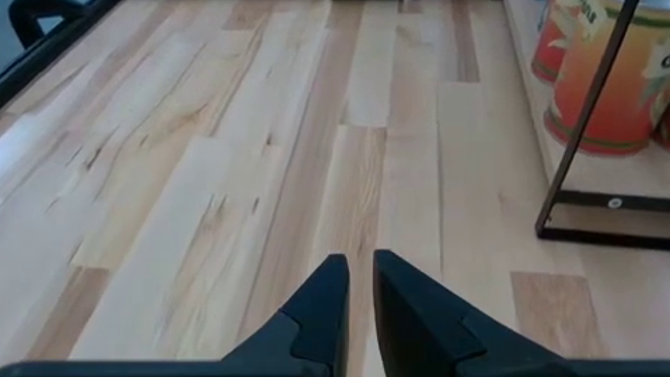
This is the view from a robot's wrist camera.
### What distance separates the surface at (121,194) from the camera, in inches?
About 14.2 in.

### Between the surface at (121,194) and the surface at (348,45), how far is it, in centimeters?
About 30.0 cm.

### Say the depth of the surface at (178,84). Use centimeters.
About 47.5 cm.

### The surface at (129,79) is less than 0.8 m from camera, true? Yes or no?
Yes.

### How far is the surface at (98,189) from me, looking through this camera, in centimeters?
About 36.5 cm.

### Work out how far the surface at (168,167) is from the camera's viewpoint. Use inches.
About 15.0 in.

